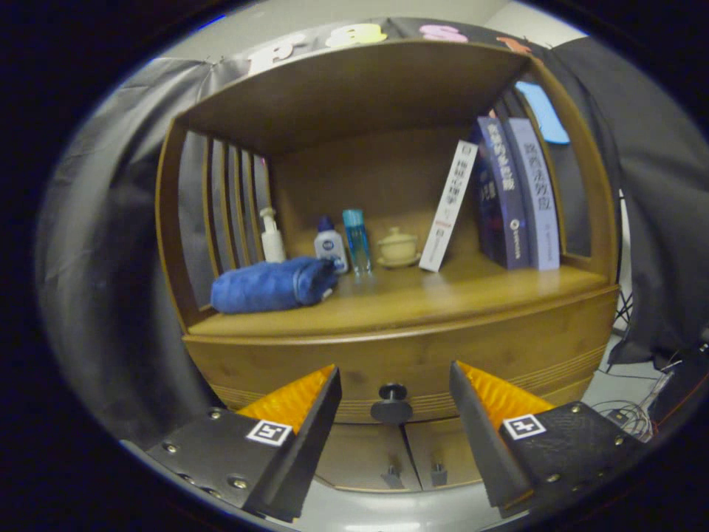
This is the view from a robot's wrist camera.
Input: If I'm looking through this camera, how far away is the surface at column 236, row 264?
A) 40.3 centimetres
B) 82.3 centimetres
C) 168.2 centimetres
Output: A)
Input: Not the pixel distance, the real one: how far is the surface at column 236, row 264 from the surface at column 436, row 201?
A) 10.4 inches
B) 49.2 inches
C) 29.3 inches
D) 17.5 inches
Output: D)
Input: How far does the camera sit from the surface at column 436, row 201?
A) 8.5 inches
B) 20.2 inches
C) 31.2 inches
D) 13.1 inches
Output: B)
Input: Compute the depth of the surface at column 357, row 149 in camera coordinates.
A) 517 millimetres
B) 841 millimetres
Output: A)
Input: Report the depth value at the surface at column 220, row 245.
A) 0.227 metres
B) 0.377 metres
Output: B)
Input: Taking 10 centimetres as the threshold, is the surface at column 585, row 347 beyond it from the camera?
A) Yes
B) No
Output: A)
